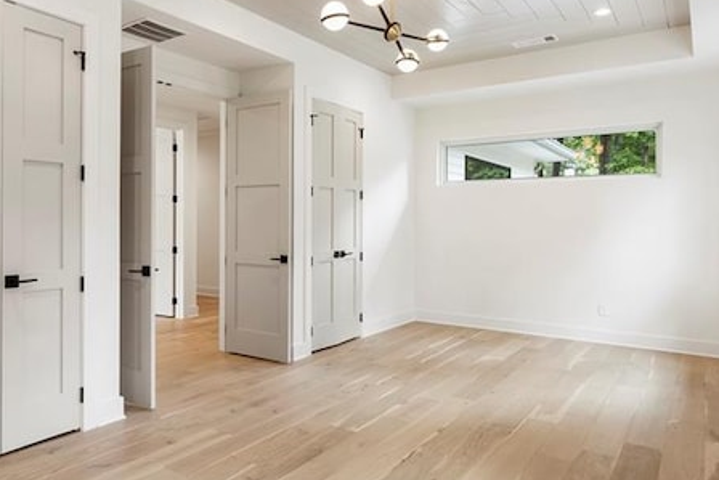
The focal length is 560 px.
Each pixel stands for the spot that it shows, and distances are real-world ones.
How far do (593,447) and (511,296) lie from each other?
3401mm

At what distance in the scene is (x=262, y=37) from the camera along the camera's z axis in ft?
15.5

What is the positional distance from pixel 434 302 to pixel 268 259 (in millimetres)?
2755

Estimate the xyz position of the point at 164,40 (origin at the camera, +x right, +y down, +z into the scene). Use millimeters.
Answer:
(-1599, -1630, 4440)

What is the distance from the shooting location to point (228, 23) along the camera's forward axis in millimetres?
4393

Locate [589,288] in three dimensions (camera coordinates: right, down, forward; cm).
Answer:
(247, 51, 622)

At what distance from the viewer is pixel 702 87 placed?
18.3ft

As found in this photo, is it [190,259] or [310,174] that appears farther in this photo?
[190,259]

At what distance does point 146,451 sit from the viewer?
3139mm

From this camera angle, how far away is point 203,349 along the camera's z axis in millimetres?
5694

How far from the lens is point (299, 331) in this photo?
530 centimetres

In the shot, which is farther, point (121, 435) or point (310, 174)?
point (310, 174)

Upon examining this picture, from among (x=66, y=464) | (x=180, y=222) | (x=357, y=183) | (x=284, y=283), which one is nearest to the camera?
(x=66, y=464)

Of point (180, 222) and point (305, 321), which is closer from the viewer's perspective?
point (305, 321)

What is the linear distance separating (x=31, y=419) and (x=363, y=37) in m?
4.10

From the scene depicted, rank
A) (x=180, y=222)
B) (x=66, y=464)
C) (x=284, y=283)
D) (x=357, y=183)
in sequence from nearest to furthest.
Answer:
(x=66, y=464)
(x=284, y=283)
(x=357, y=183)
(x=180, y=222)

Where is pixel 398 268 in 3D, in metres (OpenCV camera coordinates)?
(0.48, 0.36, 7.02)

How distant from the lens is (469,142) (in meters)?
6.96

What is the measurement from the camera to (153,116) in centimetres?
380

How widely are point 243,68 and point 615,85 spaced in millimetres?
3867

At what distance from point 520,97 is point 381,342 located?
3.23 metres

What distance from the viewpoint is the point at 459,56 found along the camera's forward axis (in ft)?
19.5

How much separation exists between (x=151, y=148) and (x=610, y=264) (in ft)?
15.7
